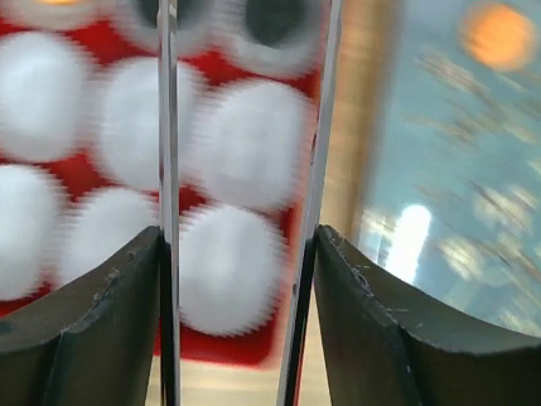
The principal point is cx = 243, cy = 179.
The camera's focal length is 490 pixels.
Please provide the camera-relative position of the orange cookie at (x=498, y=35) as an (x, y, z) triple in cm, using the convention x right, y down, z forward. (16.5, -9.2, 31.5)
